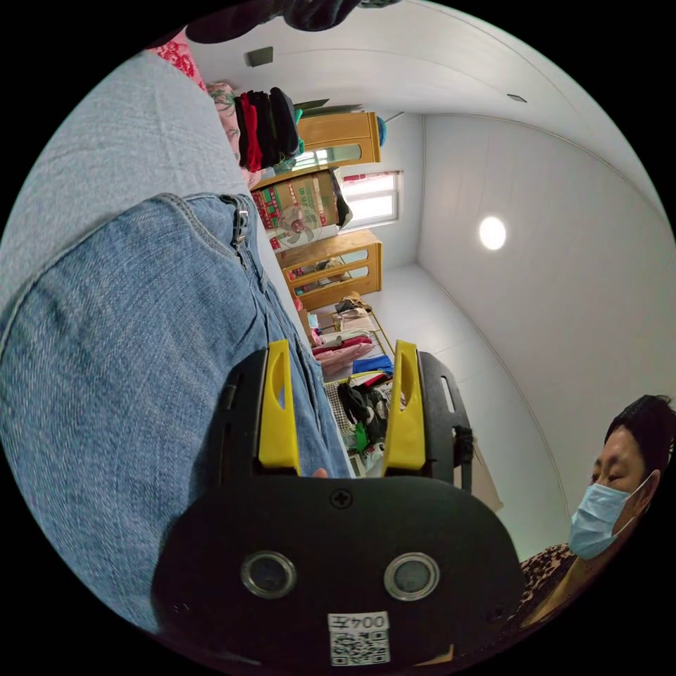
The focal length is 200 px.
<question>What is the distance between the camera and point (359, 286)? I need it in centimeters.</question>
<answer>Roughly 370.9cm.</answer>
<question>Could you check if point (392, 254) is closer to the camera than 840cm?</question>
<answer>Yes.</answer>
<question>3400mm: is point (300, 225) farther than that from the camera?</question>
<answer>No.</answer>
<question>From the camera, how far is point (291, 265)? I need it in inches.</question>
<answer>Roughly 117.2in.</answer>
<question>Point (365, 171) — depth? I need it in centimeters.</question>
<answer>Roughly 255.5cm.</answer>
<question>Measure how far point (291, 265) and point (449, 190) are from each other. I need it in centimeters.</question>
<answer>Roughly 295.6cm.</answer>
